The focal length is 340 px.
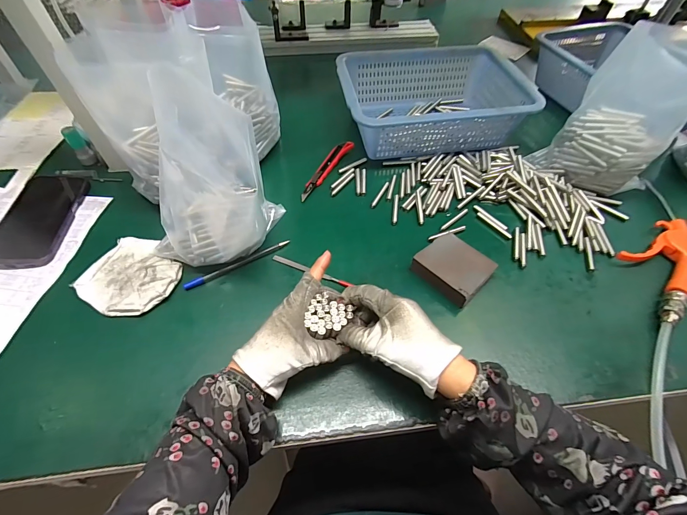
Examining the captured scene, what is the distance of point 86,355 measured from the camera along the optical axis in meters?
0.375

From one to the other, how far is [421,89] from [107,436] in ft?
2.380

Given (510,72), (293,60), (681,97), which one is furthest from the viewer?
(293,60)

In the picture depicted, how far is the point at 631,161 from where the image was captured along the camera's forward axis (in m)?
0.473

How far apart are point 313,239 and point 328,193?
0.306ft

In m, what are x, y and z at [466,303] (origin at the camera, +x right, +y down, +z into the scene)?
(0.149, 0.056, 0.409)

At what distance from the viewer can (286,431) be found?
1.060 ft

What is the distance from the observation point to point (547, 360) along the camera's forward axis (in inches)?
14.60

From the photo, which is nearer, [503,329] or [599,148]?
[503,329]

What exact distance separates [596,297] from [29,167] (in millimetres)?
889

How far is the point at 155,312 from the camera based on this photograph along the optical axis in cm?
40.2

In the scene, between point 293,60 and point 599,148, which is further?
point 293,60

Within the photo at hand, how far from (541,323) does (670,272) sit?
0.695 feet

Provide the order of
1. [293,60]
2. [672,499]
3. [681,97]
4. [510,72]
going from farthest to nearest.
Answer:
[293,60], [510,72], [681,97], [672,499]

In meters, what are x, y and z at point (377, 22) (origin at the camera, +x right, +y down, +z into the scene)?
(0.089, -0.609, 0.876)

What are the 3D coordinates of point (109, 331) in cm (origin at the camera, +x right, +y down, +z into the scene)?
(-27.0, 8.6, 38.9)

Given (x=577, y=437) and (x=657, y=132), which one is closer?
(x=577, y=437)

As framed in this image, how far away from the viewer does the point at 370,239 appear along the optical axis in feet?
1.575

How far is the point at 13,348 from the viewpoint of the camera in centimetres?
37.7

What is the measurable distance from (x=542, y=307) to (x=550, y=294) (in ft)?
0.084

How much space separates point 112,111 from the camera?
1.591ft

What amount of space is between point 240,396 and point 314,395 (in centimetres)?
8.7

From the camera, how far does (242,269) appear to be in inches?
17.35
